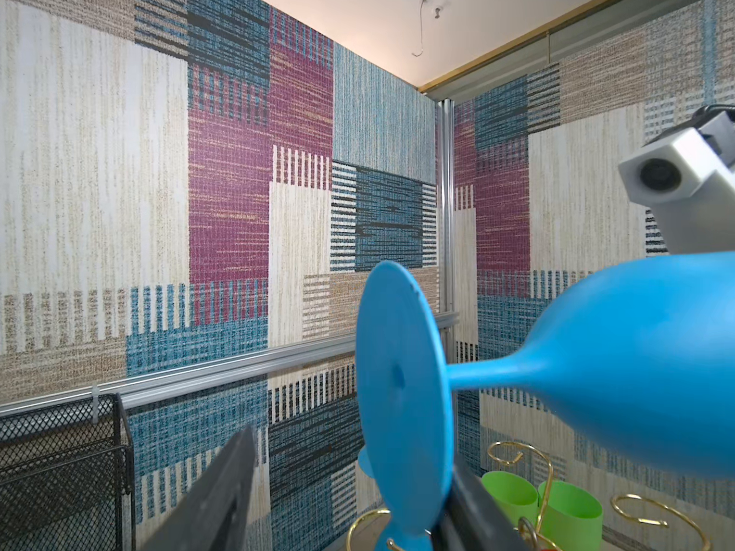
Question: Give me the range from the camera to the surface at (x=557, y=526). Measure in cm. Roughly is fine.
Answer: 53 centimetres

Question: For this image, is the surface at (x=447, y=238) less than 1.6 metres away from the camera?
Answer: yes

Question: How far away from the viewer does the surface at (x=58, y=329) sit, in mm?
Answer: 357 millimetres

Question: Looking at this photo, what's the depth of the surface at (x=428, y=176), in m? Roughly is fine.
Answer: 0.90 metres

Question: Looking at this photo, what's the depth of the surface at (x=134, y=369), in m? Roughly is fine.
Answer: 0.42 metres

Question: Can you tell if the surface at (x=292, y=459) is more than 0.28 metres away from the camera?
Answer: yes

